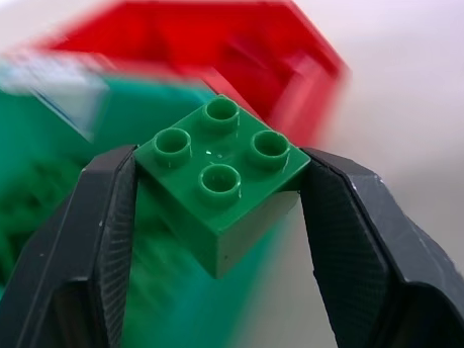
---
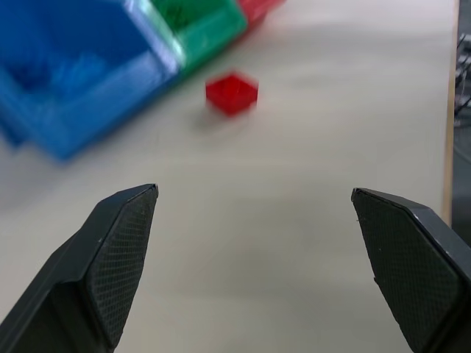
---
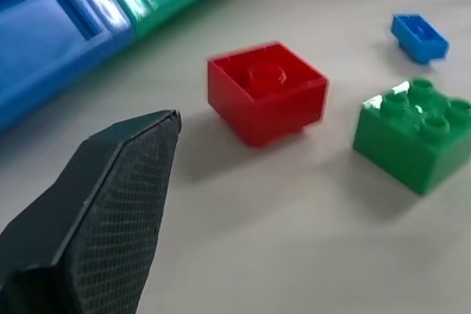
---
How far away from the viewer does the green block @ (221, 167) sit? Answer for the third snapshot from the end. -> It's roughly 0.09 meters from the lens.
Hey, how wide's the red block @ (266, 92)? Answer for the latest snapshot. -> 0.04 meters or so.
